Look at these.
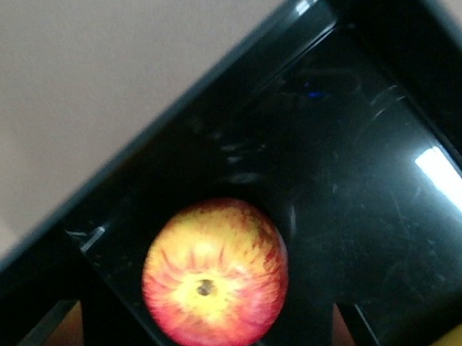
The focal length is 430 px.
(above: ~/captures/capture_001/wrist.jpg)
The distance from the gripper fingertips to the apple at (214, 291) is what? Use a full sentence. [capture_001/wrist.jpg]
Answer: The apple at (214, 291) lies roughly 33 millimeters from the fingertips.
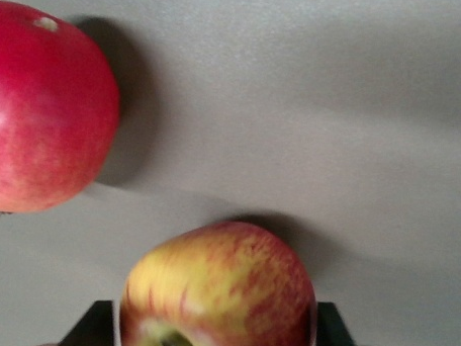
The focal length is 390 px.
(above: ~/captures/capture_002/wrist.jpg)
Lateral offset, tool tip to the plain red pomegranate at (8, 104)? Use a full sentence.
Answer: Compared with the fingertips, the plain red pomegranate at (8, 104) sits off to the side by 60 millimeters left.
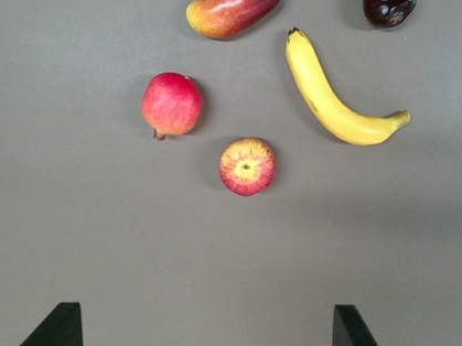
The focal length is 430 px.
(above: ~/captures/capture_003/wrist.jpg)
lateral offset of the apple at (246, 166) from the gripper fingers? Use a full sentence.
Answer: The left/right displacement of the apple at (246, 166) relative to the tool tip is 25 millimeters right.
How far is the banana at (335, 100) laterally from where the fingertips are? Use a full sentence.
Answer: I need to move sideways to line up with the banana at (335, 100), and the move is 138 millimeters right.
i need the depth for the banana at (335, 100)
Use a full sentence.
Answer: The distance from the camera to the banana at (335, 100) is 540 millimeters.
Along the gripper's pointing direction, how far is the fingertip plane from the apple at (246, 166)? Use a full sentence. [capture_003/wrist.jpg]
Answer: The remaining forward travel before the fingers are even with the apple at (246, 166) is 369 millimeters.
